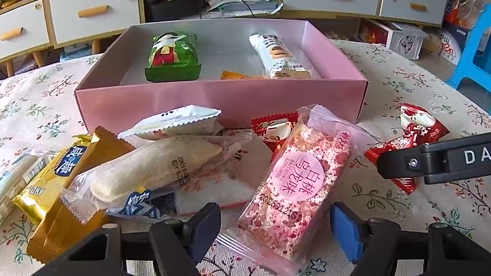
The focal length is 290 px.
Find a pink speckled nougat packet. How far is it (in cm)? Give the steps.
Location: (297, 183)
Edges: (254, 261), (340, 119)
Size in the image = √((340 − 254)² + (261 − 119)²) = 166 px
Physical size ≈ 8.6 cm
Distance from the camera = focal length × physical size / size in the image = 290 × 8.6 / 166 = 15.0 cm
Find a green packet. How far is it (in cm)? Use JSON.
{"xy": [173, 56], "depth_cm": 25.4}
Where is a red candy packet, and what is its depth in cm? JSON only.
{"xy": [411, 138], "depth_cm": 19.7}
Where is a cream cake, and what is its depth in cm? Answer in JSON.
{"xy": [151, 169], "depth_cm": 14.0}
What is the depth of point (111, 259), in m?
0.067
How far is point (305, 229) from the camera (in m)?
0.130
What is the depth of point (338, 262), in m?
0.144
